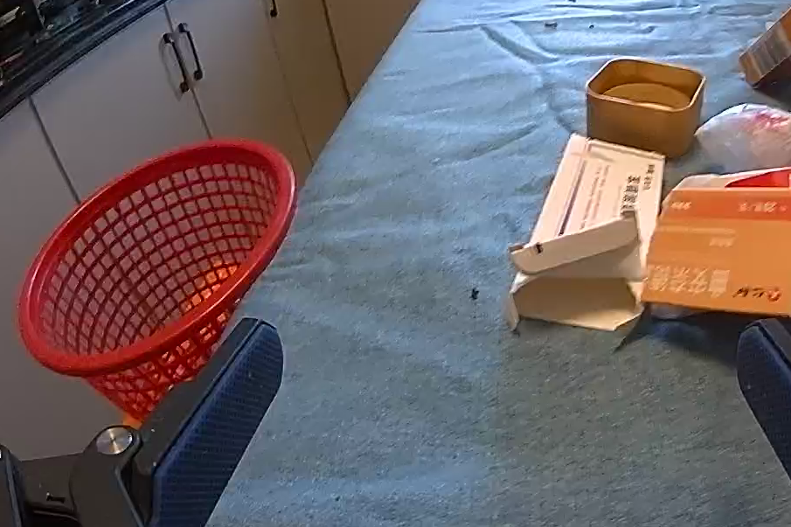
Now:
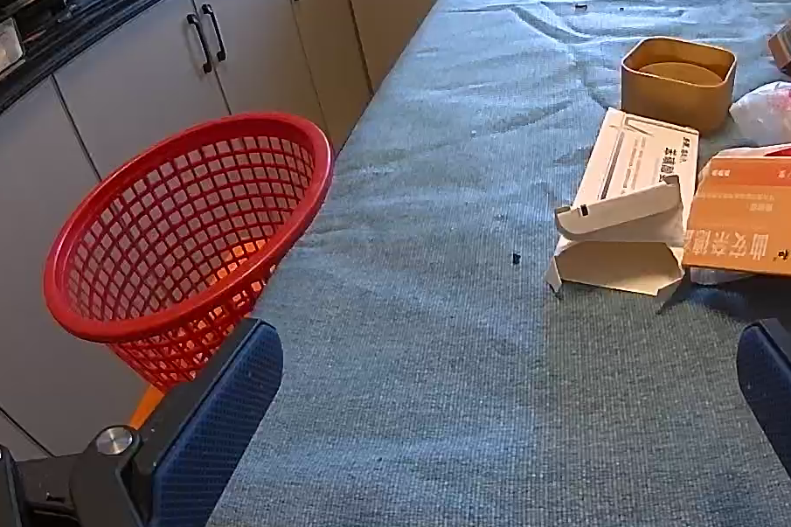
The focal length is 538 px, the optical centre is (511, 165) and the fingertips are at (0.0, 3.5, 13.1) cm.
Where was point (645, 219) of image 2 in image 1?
[602, 254]
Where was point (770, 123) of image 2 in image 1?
[737, 148]
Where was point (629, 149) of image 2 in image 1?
[591, 178]
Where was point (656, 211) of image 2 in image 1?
[614, 246]
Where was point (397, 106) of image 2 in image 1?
[361, 133]
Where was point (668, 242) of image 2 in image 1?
[626, 277]
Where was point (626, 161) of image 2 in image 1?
[587, 190]
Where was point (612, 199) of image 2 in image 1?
[568, 235]
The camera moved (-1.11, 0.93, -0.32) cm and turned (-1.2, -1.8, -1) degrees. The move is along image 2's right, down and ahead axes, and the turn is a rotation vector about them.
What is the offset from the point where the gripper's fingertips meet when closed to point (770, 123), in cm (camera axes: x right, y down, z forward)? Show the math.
Match in image 1: (737, 148)
Lens distortion: too large to triangulate
Estimated depth ≈ 24.6 cm
Right of the camera ≈ 13.0 cm
Down from the camera ≈ -2.1 cm
From the fingertips = (right, down, depth) - fingertips = (13.0, -2.1, 24.6) - (0.0, 3.5, 13.1) = (13.0, -5.6, 11.5) cm
Between the fingers? no
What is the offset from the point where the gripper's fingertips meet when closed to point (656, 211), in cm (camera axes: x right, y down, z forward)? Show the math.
Match in image 1: (614, 246)
Lens distortion: too large to triangulate
Estimated depth ≈ 19.3 cm
Right of the camera ≈ 5.4 cm
Down from the camera ≈ 1.7 cm
From the fingertips = (right, down, depth) - fingertips = (5.4, 1.7, 19.3) - (0.0, 3.5, 13.1) = (5.4, -1.8, 6.2) cm
Between the fingers? no
